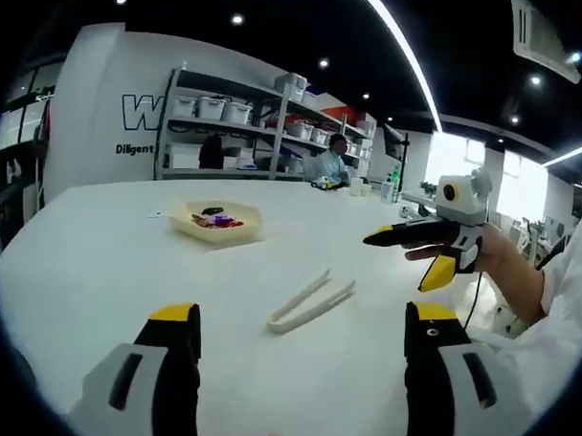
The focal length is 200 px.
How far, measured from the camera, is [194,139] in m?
2.352

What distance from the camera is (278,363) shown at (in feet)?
0.477

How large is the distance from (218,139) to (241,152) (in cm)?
35.8

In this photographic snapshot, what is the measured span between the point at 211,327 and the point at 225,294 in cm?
5.8

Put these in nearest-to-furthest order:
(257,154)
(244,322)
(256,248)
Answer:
1. (244,322)
2. (256,248)
3. (257,154)

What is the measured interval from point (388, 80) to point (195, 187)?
3989 millimetres

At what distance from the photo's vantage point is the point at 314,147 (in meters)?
3.384

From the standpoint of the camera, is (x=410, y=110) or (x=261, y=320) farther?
(x=410, y=110)

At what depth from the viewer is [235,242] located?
0.374 m

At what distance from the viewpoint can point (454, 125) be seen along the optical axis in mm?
3606

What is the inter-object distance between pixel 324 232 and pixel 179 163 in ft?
6.612

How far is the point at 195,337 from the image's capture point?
0.080 metres

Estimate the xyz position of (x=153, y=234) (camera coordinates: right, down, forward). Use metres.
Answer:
(-0.275, 0.033, 0.336)

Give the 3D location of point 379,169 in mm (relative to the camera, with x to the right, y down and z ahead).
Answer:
(2364, -1302, 4949)

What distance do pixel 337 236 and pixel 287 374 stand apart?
38.6 centimetres

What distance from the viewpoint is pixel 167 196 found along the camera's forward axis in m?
0.616

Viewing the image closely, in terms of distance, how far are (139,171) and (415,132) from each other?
20.492 ft

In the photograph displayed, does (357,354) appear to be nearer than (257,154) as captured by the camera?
Yes

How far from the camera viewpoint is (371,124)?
439.9 centimetres

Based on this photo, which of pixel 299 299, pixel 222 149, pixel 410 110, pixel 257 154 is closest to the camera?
pixel 299 299

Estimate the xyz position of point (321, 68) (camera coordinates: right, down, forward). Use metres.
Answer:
(0.515, -2.750, 2.936)

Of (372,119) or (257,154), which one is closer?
(257,154)

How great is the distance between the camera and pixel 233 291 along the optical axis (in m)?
0.239
